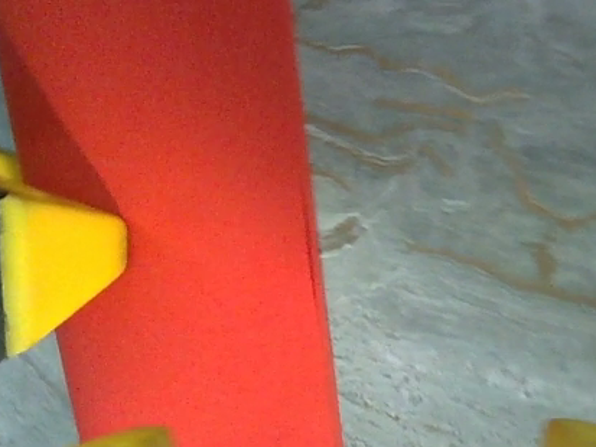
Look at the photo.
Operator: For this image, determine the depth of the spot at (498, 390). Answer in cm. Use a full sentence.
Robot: The estimated depth of the spot at (498, 390) from the camera is 11.7cm.
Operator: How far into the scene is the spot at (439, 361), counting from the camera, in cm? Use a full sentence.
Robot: In camera coordinates, the spot at (439, 361) has a depth of 12.5cm.
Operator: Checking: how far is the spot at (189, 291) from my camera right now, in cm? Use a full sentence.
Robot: In camera coordinates, the spot at (189, 291) has a depth of 15.8cm.
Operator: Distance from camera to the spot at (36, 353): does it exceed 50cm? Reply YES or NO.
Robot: NO
